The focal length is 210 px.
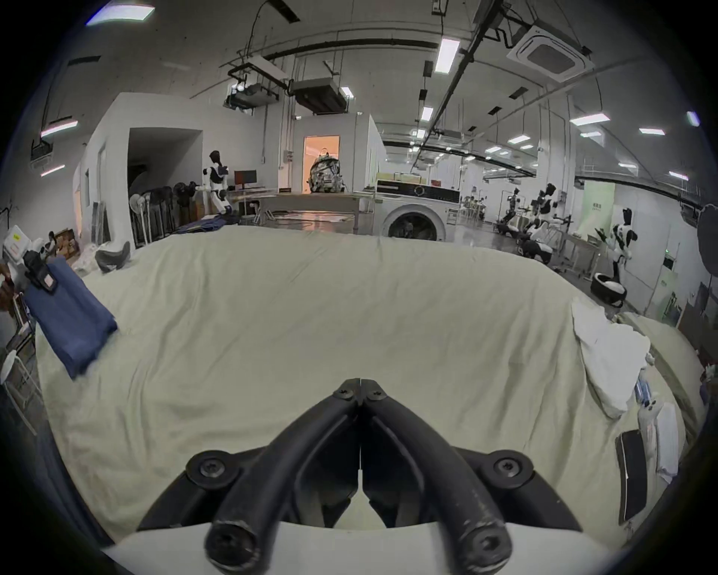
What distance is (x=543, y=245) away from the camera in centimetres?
300.9

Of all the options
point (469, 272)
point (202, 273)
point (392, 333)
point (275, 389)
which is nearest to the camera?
point (275, 389)

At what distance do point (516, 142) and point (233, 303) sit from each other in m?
9.09

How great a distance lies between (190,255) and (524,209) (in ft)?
23.87

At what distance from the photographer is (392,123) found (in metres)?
6.34

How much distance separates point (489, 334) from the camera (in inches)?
13.21

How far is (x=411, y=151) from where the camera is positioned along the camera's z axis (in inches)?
258.42

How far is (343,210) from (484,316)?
4.079ft

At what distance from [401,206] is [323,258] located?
96.4 cm

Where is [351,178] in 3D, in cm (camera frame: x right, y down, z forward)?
(-22.4, -326.0, 580.6)

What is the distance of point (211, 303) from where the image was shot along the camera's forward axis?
365 mm

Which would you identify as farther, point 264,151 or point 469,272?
point 264,151

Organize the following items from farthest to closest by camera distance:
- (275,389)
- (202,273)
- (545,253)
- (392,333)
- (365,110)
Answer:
(365,110), (545,253), (202,273), (392,333), (275,389)

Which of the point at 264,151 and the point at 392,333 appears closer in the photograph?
the point at 392,333

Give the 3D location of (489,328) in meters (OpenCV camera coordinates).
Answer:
(0.248, 0.077, 0.351)

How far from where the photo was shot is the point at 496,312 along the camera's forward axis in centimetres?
39.6

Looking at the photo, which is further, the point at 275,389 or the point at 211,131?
the point at 211,131

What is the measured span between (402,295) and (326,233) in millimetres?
603

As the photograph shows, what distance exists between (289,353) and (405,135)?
8.60 metres

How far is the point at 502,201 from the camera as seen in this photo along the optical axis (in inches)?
219.77

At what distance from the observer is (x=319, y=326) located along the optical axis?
0.34 m

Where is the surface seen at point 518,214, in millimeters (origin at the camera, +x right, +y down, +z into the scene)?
(4863, -2227, 5034)

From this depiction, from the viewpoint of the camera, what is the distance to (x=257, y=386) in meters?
0.23
